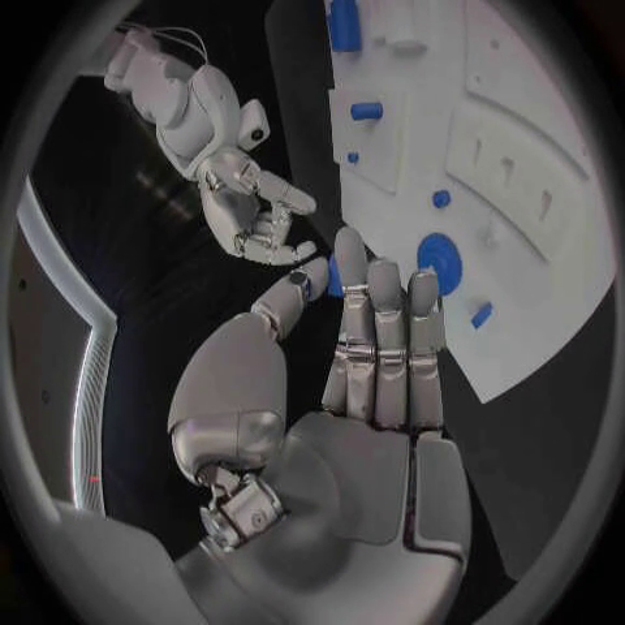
### From where this photo was taken, how far away is the surface at (188, 352)? Report lengths in centimeters. Roughly is fine.
approx. 74 cm

### depth of the surface at (421, 176)
Report lengths in centimeters. Roughly is fine.
approx. 15 cm

### hey which is further back, the surface at (443, 254) or the surface at (176, 304)
the surface at (176, 304)

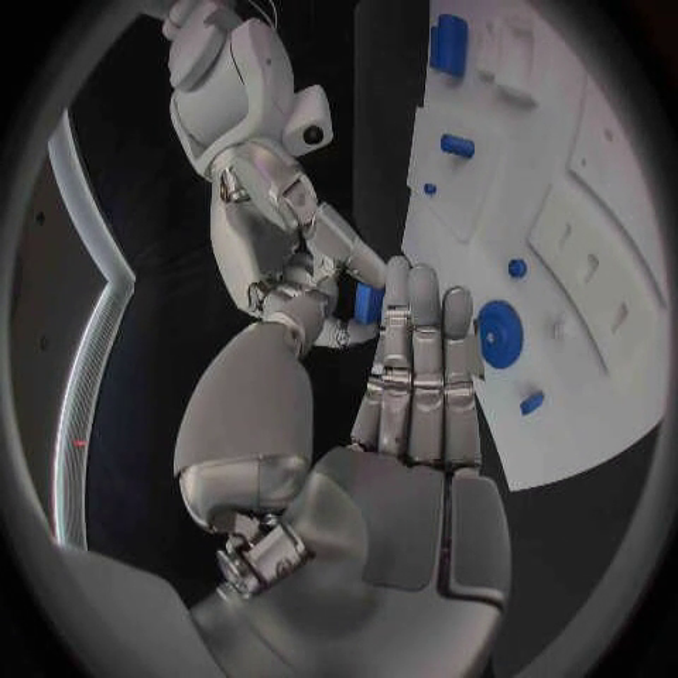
### From where this photo was taken, how far away is the surface at (413, 198)? Report lengths in centimeters. Roughly is fine.
approx. 29 cm

### depth of the surface at (174, 328)
Report lengths in centimeters. Roughly is fine.
approx. 79 cm

### hey which is further back, the surface at (452, 163) or the surface at (415, 185)
the surface at (415, 185)

